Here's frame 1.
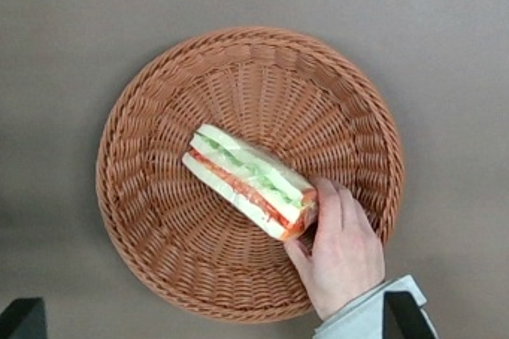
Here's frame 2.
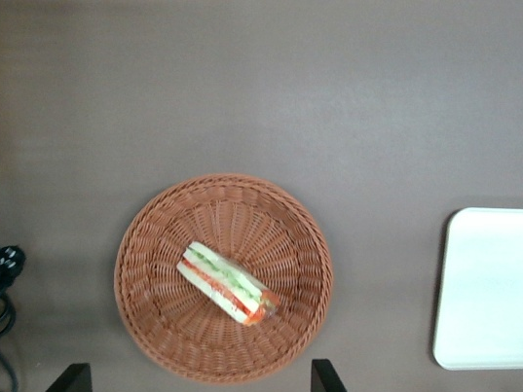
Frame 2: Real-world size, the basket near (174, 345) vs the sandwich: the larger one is the basket.
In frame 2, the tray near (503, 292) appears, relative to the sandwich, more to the right.
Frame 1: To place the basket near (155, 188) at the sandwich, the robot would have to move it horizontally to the right in the image.
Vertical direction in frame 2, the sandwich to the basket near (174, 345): down.
